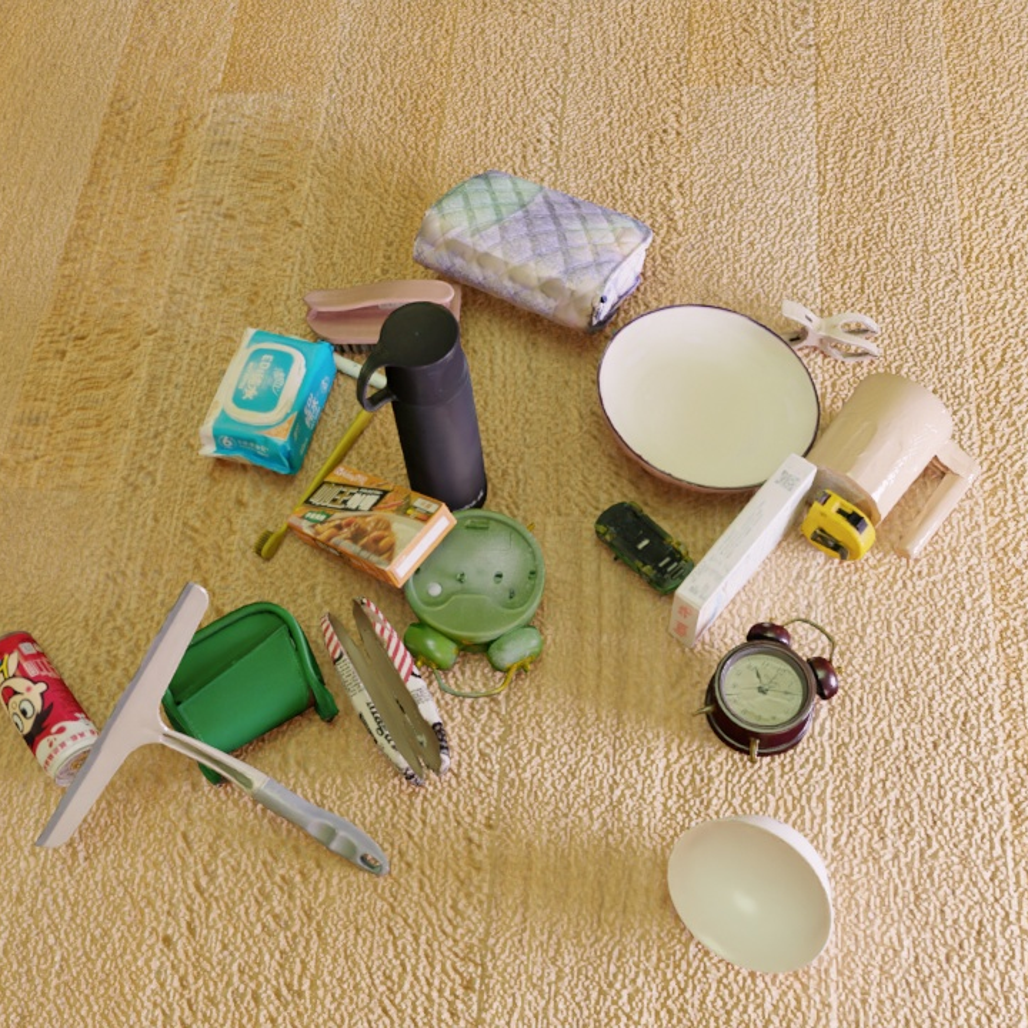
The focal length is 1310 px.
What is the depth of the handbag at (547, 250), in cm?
121.2
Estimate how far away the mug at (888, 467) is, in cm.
107.3
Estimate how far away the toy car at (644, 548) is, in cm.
108.8
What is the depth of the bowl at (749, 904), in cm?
93.5
